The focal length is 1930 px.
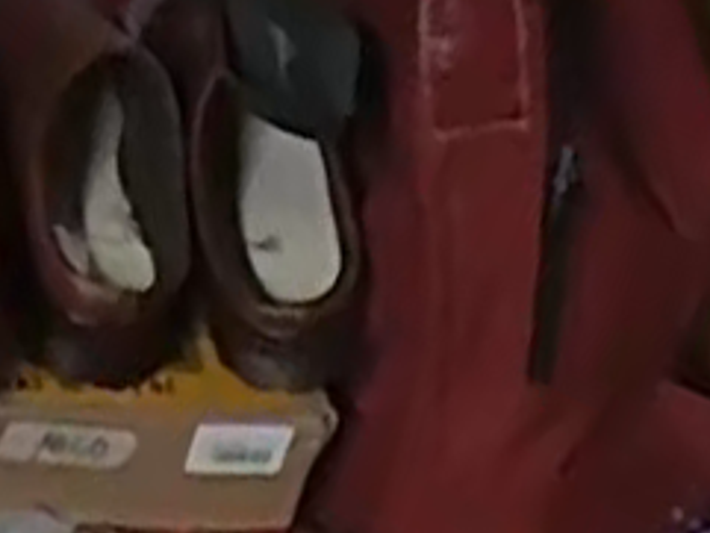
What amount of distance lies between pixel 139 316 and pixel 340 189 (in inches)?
4.80

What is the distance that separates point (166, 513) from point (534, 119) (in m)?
0.255

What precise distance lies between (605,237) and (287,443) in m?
0.181

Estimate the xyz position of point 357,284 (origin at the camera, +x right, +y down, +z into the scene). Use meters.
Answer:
(0.001, 0.009, 0.938)

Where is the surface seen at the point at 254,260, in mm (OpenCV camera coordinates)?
(-48, -3, 932)

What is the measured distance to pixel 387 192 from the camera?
0.905 meters

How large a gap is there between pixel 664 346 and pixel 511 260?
11.7 centimetres

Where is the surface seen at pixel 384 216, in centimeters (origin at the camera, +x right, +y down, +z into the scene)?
(1.4, -2.4, 91.2)

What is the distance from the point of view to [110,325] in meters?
0.866

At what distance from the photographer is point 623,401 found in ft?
3.214

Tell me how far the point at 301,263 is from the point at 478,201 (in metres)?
0.112

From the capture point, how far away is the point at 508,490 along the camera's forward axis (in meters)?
0.991

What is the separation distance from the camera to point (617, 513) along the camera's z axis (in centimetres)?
100.5

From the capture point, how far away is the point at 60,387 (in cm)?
87.6

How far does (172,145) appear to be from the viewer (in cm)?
92.0

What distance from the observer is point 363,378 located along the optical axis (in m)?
0.980

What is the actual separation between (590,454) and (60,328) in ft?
0.939

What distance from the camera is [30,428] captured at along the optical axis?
2.855 feet
